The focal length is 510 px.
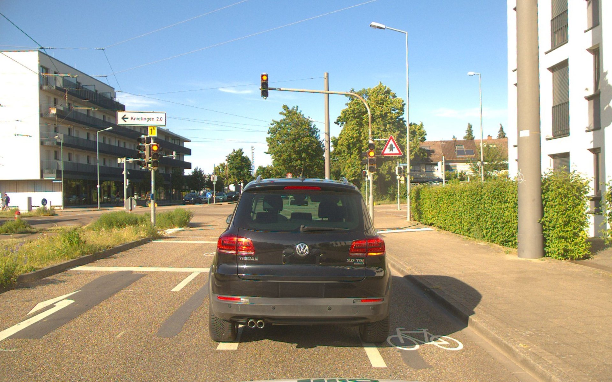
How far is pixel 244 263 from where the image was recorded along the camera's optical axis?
4.75 metres

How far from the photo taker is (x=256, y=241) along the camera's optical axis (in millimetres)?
4760

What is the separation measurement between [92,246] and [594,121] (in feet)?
46.3

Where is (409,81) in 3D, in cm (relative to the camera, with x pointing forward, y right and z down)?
(2375, 455, -471)

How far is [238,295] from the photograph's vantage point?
4588 mm

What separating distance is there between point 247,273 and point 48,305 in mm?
3673

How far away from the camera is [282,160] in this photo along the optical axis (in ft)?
224

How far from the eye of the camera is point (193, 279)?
9042mm

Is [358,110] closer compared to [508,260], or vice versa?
[508,260]

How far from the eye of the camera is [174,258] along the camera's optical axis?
11.8 metres

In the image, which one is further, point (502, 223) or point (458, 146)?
point (458, 146)

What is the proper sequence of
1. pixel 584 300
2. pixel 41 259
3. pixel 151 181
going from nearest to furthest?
pixel 584 300
pixel 41 259
pixel 151 181

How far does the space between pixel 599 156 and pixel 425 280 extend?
31.9ft

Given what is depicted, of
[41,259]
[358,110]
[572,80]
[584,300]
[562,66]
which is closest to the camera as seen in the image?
[584,300]

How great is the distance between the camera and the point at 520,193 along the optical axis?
1114 cm

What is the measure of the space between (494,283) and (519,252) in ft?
12.4

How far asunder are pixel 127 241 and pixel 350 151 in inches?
1496

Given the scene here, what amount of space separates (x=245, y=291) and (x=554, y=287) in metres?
5.07

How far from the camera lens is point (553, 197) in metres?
10.7

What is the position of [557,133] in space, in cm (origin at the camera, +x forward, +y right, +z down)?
(1763, 845, -178)

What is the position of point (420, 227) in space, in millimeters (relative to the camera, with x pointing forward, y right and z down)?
(20337, 4317, 1486)

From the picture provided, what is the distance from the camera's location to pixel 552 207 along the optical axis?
10.9 m

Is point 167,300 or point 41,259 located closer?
point 167,300
